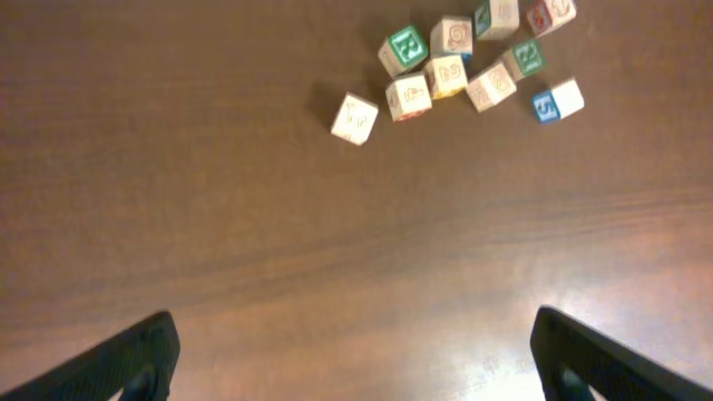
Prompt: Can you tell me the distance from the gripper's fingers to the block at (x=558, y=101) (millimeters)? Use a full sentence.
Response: From the end effector fingertips to the block at (x=558, y=101) it is 352 millimeters.

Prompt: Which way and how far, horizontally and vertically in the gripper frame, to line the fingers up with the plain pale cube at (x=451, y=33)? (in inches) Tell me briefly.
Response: Shift 3.4 inches to the right and 2.5 inches up.

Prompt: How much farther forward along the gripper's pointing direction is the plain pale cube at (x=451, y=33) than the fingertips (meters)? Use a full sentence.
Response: The forward distance from the fingertips along the gripper's axis to the plain pale cube at (x=451, y=33) is 0.296 meters.

